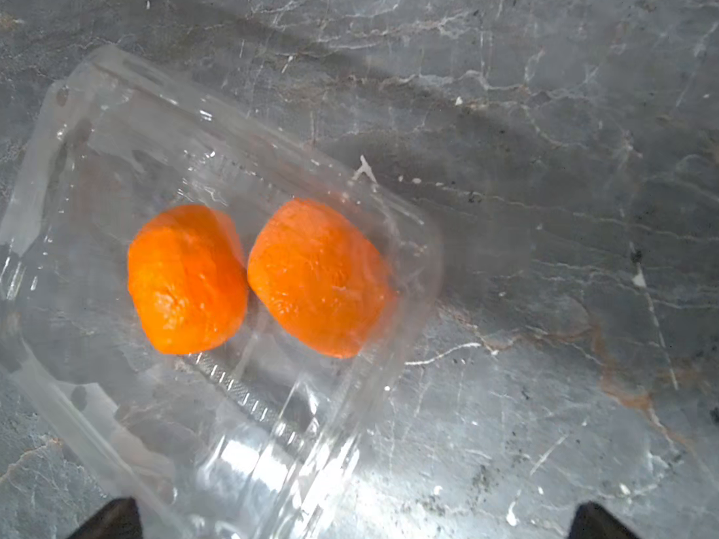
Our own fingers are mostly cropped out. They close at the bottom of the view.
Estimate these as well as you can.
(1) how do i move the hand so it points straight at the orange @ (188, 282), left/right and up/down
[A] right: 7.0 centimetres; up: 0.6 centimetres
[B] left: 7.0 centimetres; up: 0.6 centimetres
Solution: B
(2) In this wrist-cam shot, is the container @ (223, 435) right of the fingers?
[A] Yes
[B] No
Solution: B
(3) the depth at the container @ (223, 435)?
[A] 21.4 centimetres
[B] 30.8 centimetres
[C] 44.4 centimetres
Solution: A
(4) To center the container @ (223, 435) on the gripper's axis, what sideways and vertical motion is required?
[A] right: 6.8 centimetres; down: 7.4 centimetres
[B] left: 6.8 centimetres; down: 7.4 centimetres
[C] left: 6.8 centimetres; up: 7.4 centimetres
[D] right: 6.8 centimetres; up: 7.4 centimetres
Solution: B
